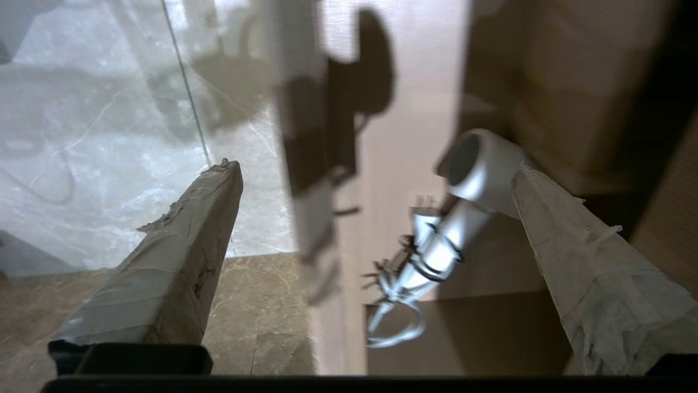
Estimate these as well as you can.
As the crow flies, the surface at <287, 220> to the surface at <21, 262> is 0.546 meters.
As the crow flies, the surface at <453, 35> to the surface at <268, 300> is 0.562 meters.
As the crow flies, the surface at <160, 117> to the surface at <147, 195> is 0.166 meters.
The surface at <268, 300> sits 0.677 meters from the camera.
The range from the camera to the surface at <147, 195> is 0.649 meters.
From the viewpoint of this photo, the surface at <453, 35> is 0.302 meters away.
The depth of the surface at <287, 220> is 0.709 meters.
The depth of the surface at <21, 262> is 0.711 meters.
